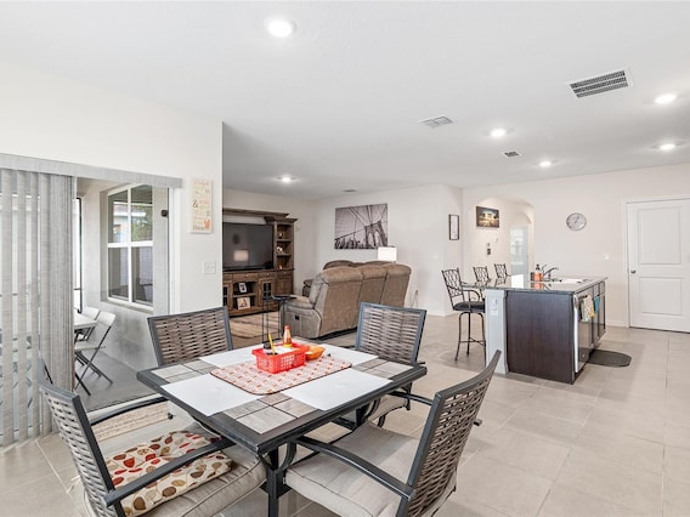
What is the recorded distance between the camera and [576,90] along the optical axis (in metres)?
3.17

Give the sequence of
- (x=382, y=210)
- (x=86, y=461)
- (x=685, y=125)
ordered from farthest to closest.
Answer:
1. (x=382, y=210)
2. (x=685, y=125)
3. (x=86, y=461)

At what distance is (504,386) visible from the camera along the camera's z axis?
3750 mm

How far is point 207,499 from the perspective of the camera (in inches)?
53.8

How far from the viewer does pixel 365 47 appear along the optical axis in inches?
98.3

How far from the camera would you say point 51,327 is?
9.17ft

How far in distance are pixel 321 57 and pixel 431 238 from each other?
550 centimetres

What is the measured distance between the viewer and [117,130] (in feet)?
10.2

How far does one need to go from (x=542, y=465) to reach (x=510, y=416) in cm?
70

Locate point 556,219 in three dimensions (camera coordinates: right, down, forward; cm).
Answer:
(378, -71, 698)

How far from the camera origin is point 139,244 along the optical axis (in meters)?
3.62

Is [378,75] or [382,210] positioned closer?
[378,75]

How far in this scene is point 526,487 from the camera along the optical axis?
2.16m

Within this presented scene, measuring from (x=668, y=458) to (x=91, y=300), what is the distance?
4.32 metres

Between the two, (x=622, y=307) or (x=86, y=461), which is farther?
(x=622, y=307)

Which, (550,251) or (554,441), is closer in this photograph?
(554,441)

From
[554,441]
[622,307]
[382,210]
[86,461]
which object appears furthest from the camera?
[382,210]

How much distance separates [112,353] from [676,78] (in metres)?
5.18

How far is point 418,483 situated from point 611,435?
2.33 m

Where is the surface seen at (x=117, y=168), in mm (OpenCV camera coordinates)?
(-1835, -729, 3113)

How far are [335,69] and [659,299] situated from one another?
6.26 metres

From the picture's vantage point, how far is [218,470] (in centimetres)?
147

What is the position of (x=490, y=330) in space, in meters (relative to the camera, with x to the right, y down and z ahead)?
(1.56, 0.78, 4.21)
